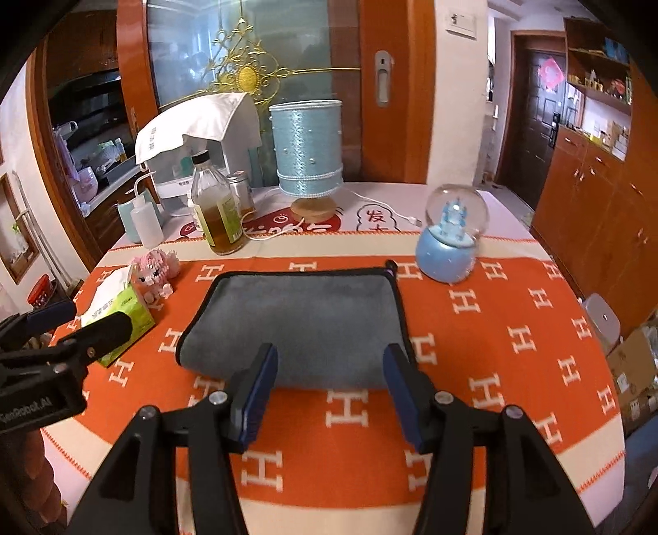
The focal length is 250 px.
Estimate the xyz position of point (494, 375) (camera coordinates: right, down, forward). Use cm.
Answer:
(21.2, 11.9, 25.8)

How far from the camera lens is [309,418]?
24.6 centimetres

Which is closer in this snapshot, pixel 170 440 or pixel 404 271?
pixel 170 440

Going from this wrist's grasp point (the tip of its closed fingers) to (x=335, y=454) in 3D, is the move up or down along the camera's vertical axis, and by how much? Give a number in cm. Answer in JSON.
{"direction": "down", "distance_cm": 14.0}

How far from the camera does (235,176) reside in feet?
1.537

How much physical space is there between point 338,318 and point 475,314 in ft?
0.673

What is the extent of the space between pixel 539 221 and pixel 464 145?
1.675 m

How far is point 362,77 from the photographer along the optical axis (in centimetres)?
47.8

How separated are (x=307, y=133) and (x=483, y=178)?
305.5cm

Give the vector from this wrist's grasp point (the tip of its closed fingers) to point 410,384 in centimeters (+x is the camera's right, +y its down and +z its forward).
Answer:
(3.1, 0.4, -3.8)

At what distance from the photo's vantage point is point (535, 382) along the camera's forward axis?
9.32 inches

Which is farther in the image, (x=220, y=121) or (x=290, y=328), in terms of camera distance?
(x=220, y=121)

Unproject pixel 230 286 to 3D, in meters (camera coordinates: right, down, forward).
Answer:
(-0.156, 0.005, 0.376)

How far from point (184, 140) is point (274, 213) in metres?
0.280

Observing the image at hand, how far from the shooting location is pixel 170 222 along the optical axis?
1.909ft

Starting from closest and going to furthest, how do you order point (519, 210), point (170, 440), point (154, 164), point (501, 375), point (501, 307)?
point (170, 440), point (501, 375), point (501, 307), point (154, 164), point (519, 210)

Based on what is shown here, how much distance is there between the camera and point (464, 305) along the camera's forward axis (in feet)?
1.121

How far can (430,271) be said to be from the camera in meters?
0.370

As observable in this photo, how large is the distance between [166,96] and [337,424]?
0.901 metres

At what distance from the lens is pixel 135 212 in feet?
1.420

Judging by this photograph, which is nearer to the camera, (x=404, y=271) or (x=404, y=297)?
(x=404, y=297)

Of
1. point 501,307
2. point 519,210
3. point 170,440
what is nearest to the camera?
point 170,440

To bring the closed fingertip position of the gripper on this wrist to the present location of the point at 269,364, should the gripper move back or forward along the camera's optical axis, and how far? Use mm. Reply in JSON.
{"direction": "back", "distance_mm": 19}

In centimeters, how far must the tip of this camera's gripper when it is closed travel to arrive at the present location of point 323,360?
15.6

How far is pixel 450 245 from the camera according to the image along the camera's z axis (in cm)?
33.2

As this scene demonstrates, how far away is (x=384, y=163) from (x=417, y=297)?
0.459m

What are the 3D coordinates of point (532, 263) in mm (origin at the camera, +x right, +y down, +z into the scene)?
(422, -42, 399)
